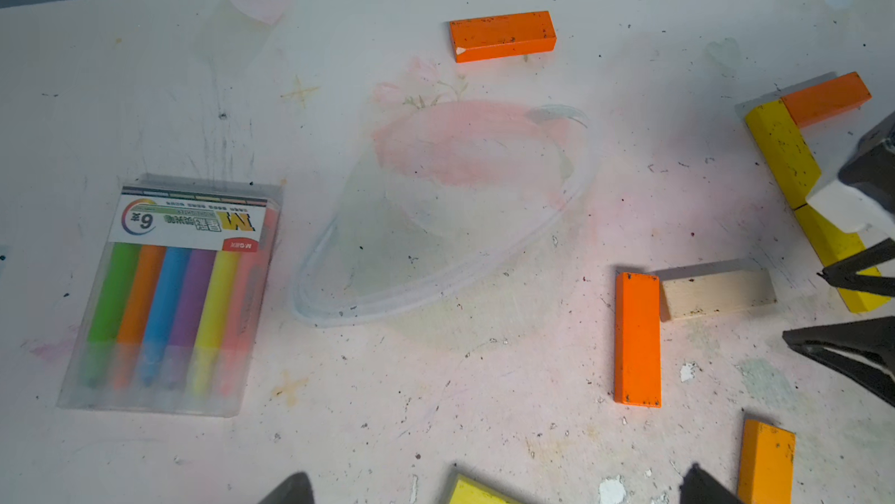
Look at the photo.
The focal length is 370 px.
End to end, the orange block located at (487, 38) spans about 88 mm.
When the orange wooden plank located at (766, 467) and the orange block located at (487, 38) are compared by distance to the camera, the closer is the orange wooden plank.
